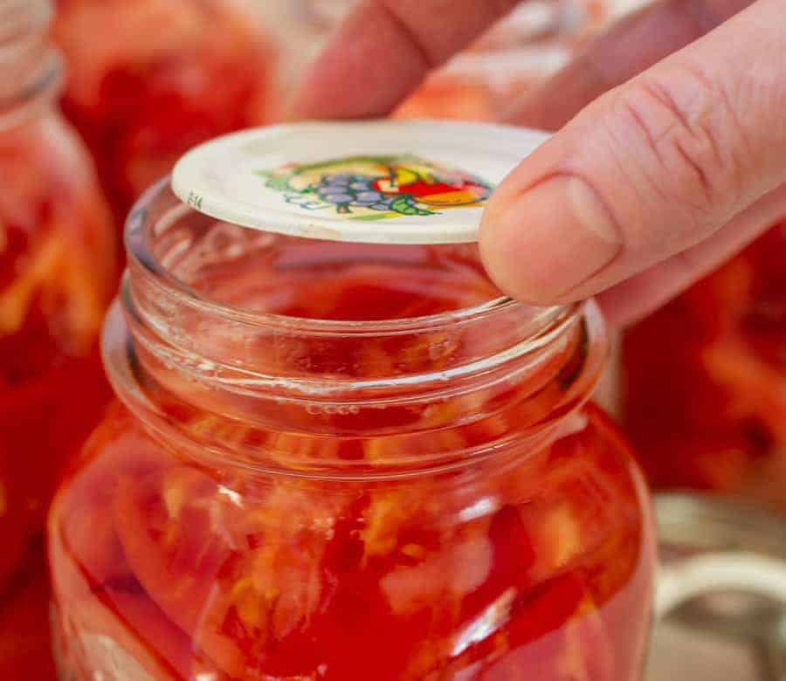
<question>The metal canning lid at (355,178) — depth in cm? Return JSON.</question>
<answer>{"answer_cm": 25}</answer>
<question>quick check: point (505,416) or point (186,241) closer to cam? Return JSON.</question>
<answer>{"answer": "point (505,416)"}</answer>
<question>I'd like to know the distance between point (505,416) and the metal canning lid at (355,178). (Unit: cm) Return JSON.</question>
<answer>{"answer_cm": 5}</answer>
